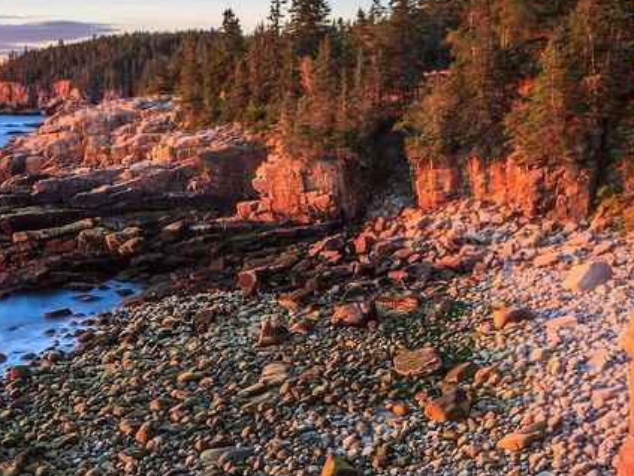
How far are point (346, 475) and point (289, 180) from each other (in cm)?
2907

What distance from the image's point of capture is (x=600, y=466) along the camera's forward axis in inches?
623

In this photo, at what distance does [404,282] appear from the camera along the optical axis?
29644 millimetres

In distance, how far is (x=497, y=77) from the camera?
130 feet

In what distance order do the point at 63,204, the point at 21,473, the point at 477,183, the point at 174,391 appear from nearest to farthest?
1. the point at 21,473
2. the point at 174,391
3. the point at 477,183
4. the point at 63,204

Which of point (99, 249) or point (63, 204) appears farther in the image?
point (63, 204)

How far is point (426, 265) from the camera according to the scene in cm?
3043

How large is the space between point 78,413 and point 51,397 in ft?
6.55

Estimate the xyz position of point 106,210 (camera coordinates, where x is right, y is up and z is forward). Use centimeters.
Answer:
(-1344, 179, 4759)

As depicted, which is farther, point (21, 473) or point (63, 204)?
point (63, 204)

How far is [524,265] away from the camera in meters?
29.2

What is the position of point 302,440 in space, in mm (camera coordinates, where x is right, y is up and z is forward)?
(-353, -4824, 18124)

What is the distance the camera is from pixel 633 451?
10.4 m

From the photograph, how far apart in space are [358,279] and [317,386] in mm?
10280

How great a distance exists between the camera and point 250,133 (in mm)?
52495

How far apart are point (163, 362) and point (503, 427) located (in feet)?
36.0

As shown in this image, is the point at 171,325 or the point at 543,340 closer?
the point at 543,340

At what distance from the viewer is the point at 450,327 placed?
24577 millimetres

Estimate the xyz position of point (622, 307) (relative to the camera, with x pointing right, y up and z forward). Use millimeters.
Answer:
(8853, -2052, 23605)

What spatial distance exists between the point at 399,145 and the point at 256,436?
29.5m

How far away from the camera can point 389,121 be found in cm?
4755

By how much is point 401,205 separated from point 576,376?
2296 cm

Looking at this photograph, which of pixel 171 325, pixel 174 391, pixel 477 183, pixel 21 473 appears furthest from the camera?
pixel 477 183
